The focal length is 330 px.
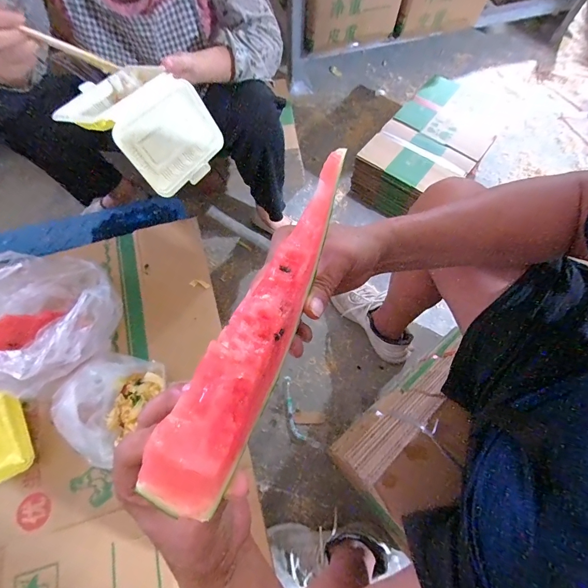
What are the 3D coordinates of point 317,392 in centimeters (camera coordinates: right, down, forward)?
(5.7, 24.6, 80.5)

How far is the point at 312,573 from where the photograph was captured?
1.973ft

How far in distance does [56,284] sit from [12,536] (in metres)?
0.47

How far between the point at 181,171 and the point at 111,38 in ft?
1.10

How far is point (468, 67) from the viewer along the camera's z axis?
131.0cm

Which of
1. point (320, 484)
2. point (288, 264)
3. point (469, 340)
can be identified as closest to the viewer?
point (288, 264)

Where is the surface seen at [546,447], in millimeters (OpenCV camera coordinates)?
(294, 179, 378)

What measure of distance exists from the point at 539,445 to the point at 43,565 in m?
0.79

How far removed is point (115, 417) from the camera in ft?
1.98

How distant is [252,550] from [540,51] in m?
1.85

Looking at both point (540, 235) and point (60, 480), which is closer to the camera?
point (540, 235)

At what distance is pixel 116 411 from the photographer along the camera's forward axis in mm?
609

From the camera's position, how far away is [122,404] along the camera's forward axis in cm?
61.4

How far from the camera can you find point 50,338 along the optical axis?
546mm

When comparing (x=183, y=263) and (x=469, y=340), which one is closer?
(x=469, y=340)

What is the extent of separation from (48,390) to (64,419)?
0.08 metres

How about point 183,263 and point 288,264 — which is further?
point 183,263

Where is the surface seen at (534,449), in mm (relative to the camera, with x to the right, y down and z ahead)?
(284, 184, 384)

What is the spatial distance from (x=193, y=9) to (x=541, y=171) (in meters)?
1.16

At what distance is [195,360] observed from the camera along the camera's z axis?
67.3 centimetres

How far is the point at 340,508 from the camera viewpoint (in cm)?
71.1

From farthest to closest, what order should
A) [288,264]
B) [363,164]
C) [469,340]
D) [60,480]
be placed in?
[363,164] > [60,480] > [469,340] > [288,264]

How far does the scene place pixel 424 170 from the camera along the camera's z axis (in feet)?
2.92
